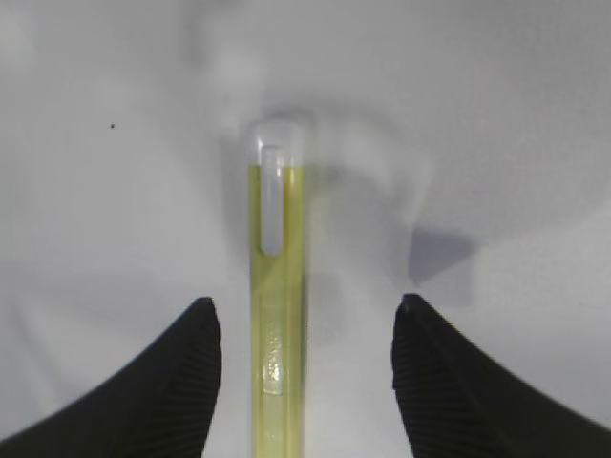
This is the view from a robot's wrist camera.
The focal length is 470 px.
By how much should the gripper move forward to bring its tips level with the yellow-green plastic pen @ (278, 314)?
19 mm
